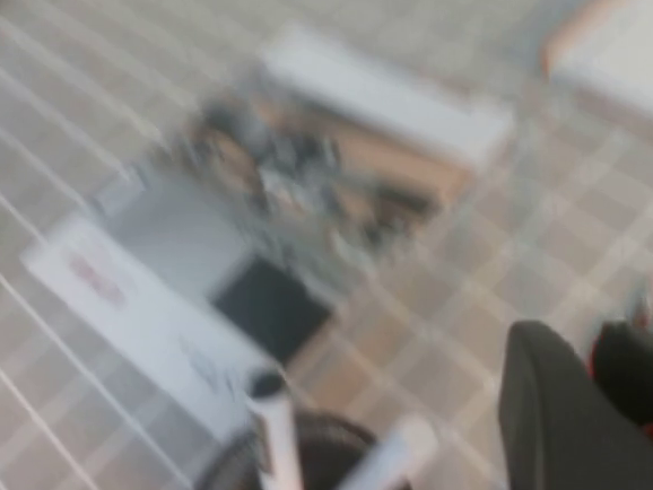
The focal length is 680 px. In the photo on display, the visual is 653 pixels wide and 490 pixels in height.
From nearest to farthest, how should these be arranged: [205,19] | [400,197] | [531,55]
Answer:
[400,197] → [531,55] → [205,19]

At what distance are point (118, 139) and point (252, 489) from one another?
33.1 centimetres

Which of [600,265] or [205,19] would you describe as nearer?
[600,265]

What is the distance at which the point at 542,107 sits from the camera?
47.7 centimetres

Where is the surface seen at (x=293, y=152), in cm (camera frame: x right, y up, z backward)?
(-2.4, 6.6, -49.1)

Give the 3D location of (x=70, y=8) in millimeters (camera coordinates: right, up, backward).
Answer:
(-241, 223, -646)

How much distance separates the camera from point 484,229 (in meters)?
0.430

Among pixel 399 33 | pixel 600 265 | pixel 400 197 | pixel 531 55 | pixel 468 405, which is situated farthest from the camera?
pixel 399 33

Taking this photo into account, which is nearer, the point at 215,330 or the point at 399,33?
the point at 215,330

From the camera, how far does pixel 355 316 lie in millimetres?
411

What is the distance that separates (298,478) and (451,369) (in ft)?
0.447

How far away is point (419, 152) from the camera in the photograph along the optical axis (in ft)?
1.549

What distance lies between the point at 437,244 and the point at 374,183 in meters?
0.064

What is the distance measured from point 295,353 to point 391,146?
168 mm

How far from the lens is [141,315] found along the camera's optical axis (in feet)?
1.432

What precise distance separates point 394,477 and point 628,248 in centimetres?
23.7

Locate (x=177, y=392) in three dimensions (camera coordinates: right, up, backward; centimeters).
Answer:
(-8.8, -8.8, -40.3)

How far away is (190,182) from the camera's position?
0.492 metres

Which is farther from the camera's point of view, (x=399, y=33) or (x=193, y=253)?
(x=399, y=33)

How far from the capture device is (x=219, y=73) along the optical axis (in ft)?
1.825

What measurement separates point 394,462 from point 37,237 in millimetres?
353

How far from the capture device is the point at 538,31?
521 millimetres

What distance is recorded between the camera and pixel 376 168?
47.0 cm
